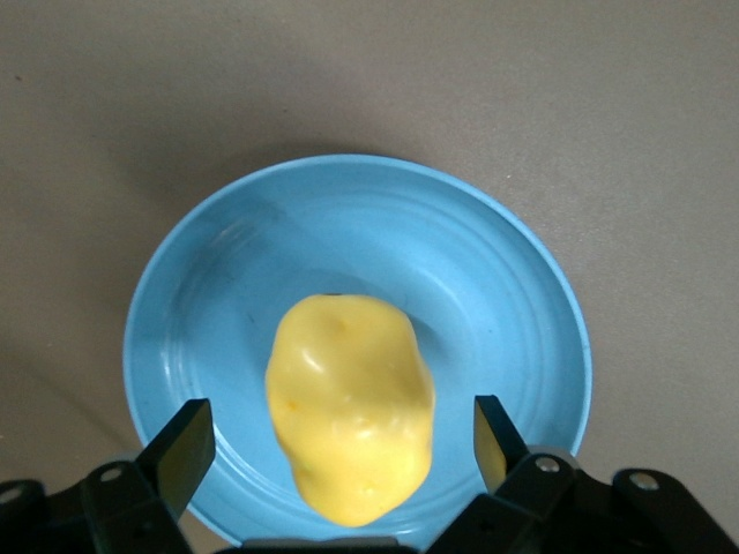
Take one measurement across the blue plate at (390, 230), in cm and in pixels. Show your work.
Physical size ≈ 18.4 cm
Edge pixels: (125, 343), (589, 357)
Size in pixels = √((589 - 125)² + (357 - 343)²) = 464 px
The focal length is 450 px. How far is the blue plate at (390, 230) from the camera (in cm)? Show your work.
Depth = focal length · physical size / size in pixels = 450 · 18.4 / 464 = 17.8 cm
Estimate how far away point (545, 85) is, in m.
0.175
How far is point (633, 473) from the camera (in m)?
0.099
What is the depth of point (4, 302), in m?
0.205
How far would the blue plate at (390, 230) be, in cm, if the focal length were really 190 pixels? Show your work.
Depth = focal length · physical size / size in pixels = 190 · 18.4 / 464 = 7.5 cm
